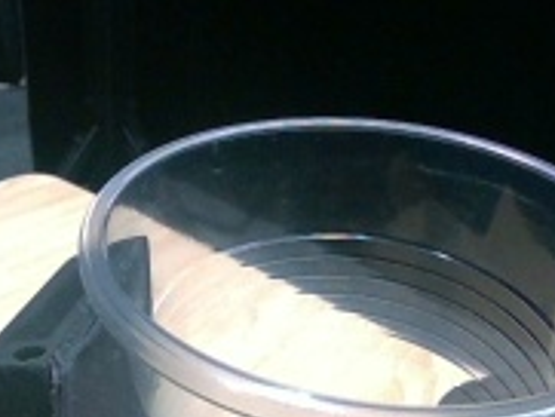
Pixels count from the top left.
point (26, 148) depth estimate (cm): 203
3D distance between point (470, 19) and point (443, 289) (cm): 84
est. distance point (302, 136) to point (26, 148) (cm): 205
measured distance point (99, 53) to point (525, 335) (cm): 136
front-most of point (525, 335), point (99, 53): point (525, 335)
point (443, 289) distance from viewpoint (cm): 13
depth reading for point (44, 234) (cm): 47
